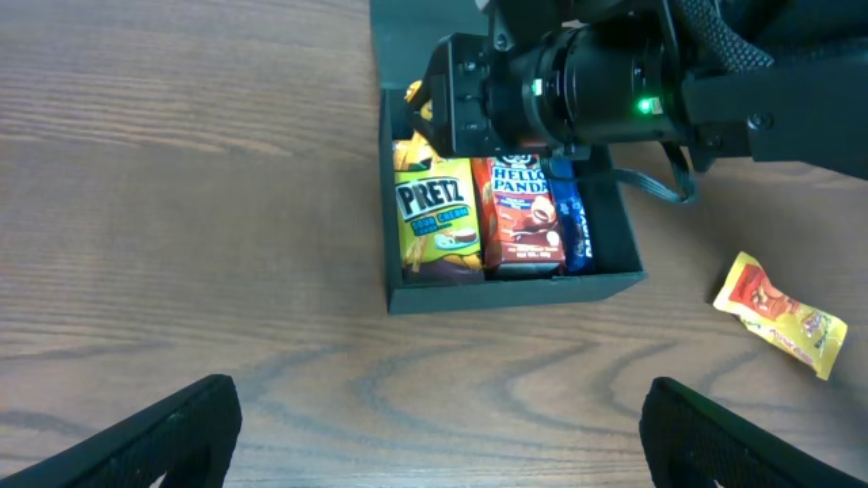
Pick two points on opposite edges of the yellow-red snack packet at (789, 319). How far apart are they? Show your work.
Real size ~ 12.1 cm
Edges: (727, 277), (837, 351)
Size in pixels = sqrt((837 - 727)**2 + (351 - 277)**2) = 133 px
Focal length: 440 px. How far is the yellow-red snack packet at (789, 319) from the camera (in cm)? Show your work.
Depth = focal length * real size / size in pixels = 440 * 12.1 / 133 = 40.0 cm
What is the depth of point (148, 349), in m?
0.34
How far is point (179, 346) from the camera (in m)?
0.35
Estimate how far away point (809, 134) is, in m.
0.12
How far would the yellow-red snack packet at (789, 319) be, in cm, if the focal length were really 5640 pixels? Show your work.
Depth = focal length * real size / size in pixels = 5640 * 12.1 / 133 = 513.1 cm
